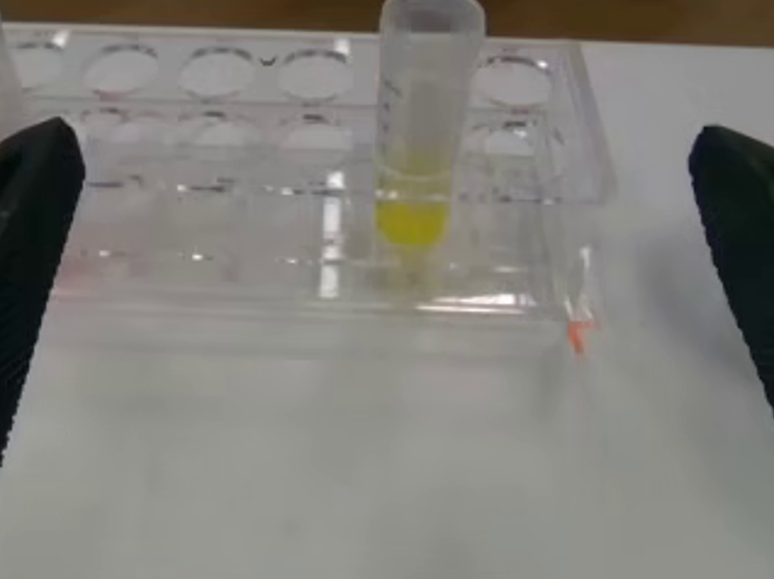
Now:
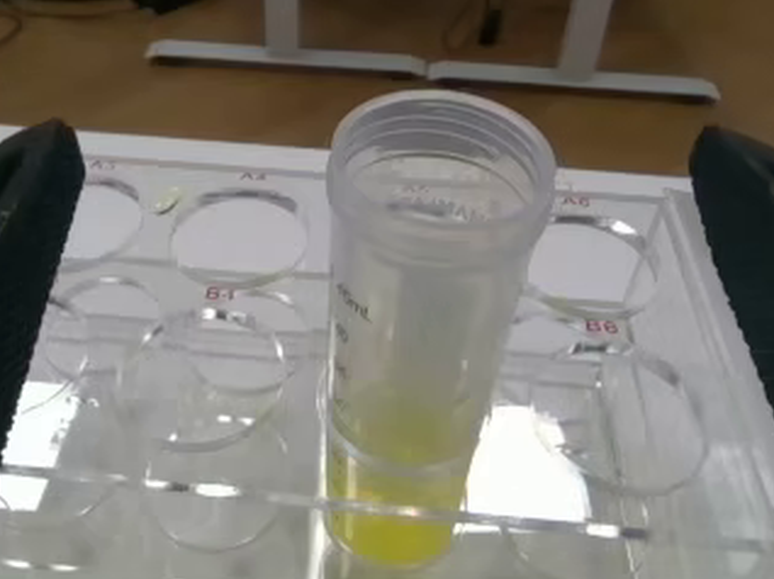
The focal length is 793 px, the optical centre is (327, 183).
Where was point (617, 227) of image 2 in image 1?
[539, 63]
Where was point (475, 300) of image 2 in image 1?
[455, 79]
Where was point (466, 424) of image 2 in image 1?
[452, 152]
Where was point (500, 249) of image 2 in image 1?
[465, 53]
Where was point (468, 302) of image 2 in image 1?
[451, 80]
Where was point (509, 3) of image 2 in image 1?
out of view
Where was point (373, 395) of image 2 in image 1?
[406, 137]
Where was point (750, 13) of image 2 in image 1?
out of view
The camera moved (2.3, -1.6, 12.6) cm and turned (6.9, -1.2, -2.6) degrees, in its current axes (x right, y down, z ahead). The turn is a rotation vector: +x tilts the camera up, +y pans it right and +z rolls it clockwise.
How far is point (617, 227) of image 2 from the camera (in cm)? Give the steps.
In image 1: (539, 63)
Lens distortion: small
With the camera's turn undone = (539, 63) rotated by (-6.9, 1.2, 2.6) degrees = (558, 169)
Disparity in x = 558 - 617 = -59 px
Pixels from centre = 558 - 327 = 231 px
Depth = (focal length × move right - pixels from centre × move ahead) / disparity = (793 × 2.3 - 231 × 12.6) / (-59) = (1823.9 - 2910.6) / (-59) = -1086.7 / (-59) = 18.4 cm
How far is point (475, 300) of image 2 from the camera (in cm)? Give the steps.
In image 1: (455, 79)
Lens distortion: small
With the camera's turn undone = (455, 79) rotated by (-6.9, 1.2, 2.6) degrees = (473, 181)
Disparity in y = 181 - 300 = -119 px
Pixels from centre = 181 - 183 = -2 px
Depth = (focal length × move down - pixels from centre × move ahead) / disparity = (793 × (-1.6) - (-2) × 12.6) / (-119) = (-1268.8 - (-25.2)) / (-119) = -1243.6 / (-119) = 10.5 cm
